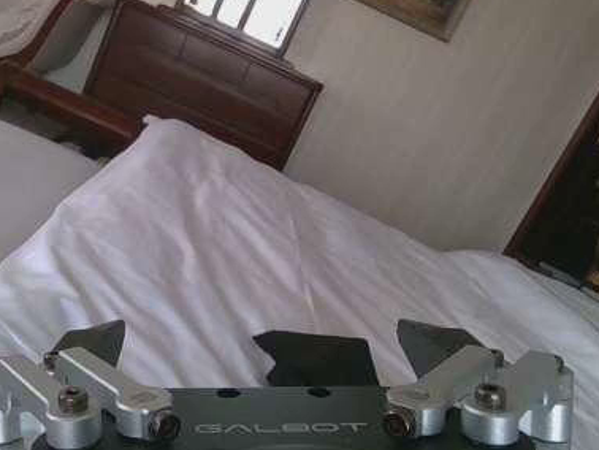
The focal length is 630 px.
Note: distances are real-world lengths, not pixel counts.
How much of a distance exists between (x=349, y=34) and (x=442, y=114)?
2.438 feet

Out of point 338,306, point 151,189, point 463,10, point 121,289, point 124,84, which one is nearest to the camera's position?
point 121,289

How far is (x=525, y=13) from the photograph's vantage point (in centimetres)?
369.1

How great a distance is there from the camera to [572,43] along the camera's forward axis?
3.76m

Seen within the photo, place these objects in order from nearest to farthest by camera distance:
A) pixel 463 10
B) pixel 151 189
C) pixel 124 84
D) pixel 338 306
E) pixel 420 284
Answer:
1. pixel 338 306
2. pixel 151 189
3. pixel 420 284
4. pixel 124 84
5. pixel 463 10

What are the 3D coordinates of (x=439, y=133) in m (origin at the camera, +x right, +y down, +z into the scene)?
(0.834, -0.551, 3.850)

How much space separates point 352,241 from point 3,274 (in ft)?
2.97

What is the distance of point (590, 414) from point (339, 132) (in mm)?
2801

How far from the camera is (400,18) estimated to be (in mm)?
3627

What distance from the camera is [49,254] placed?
0.73m

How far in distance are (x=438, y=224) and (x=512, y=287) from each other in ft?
7.45

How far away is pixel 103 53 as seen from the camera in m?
3.09

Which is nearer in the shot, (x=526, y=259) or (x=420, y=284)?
(x=420, y=284)

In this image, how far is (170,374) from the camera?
0.61 m

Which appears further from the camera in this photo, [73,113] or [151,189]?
[73,113]

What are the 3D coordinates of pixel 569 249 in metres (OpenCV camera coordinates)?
(1.592, 0.141, 3.919)

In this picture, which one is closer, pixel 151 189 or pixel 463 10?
pixel 151 189

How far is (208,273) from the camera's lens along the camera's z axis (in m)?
0.90

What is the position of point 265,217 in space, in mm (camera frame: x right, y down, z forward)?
(-71, -15, 1276)

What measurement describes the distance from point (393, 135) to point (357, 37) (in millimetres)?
626

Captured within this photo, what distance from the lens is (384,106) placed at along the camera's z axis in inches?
148.69

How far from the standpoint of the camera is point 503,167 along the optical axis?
3.94 m

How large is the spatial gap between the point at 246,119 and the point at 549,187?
188.6cm
